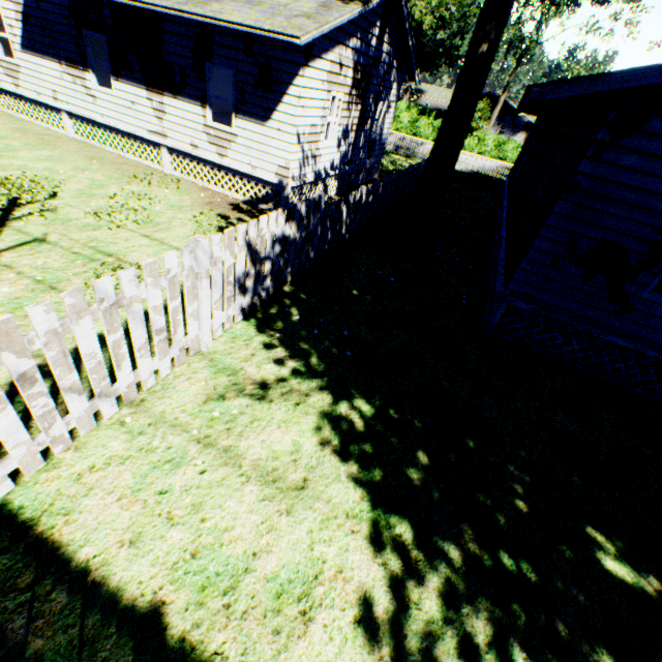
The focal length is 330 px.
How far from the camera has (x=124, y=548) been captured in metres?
3.25

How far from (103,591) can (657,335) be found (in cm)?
923

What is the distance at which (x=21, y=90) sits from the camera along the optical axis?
1321 cm

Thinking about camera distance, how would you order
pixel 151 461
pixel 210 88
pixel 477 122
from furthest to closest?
pixel 477 122 → pixel 210 88 → pixel 151 461

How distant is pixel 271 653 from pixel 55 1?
1766 cm

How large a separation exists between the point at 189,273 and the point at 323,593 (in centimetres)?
401

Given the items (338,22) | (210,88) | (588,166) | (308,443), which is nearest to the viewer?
(308,443)

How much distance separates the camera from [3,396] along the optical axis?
9.62ft

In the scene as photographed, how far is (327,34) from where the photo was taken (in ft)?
29.9

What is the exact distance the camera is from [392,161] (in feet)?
78.6

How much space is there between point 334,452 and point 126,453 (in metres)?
2.57

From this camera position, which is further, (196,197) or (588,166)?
(196,197)

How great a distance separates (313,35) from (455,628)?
36.0 feet

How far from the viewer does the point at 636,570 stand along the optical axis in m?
4.08

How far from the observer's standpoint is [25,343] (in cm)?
292

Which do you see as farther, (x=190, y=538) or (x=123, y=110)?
(x=123, y=110)

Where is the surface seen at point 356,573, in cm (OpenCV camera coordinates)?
(27, 254, 347)

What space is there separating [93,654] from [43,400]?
2.22m

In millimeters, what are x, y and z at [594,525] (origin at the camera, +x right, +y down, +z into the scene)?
(3532, 2616, 4441)

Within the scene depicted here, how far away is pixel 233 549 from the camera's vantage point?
3.42 meters

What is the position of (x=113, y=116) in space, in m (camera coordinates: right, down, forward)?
(-7.86, -7.75, 11.95)

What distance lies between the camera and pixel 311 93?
9578mm

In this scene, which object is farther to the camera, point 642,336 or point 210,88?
point 210,88
